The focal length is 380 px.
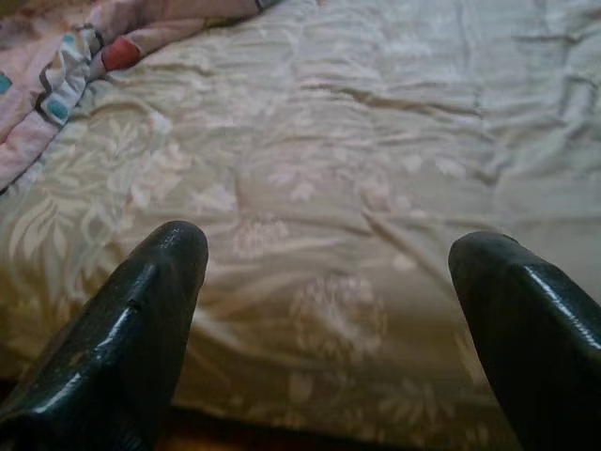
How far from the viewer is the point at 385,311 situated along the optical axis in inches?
10.02

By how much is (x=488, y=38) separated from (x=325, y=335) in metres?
0.423

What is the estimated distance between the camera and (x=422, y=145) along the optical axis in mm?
344

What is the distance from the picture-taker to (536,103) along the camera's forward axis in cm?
36.5

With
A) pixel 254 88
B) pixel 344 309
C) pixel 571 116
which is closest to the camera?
pixel 344 309

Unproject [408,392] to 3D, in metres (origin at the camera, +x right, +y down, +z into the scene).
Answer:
(0.078, 0.121, 0.266)

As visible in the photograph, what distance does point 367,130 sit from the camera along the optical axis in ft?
1.211

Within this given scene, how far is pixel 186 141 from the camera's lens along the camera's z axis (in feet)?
1.292

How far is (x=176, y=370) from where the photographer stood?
80 mm

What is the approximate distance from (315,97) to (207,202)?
179mm

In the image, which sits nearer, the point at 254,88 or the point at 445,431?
the point at 445,431

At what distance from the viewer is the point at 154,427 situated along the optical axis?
0.227ft

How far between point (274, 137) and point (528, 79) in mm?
275

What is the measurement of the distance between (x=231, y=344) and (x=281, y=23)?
18.86 inches

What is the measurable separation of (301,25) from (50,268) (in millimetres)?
450

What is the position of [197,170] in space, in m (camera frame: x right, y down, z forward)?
(-0.096, -0.049, 0.360)

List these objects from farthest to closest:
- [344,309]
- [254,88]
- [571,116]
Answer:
[254,88] > [571,116] > [344,309]

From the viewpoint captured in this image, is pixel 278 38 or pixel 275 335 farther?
pixel 278 38

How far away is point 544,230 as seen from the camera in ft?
0.878

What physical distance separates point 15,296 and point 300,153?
27.8cm

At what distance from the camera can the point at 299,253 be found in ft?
0.931

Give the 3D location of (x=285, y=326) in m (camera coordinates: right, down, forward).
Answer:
(-0.009, 0.073, 0.266)

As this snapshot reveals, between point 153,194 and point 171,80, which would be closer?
point 153,194
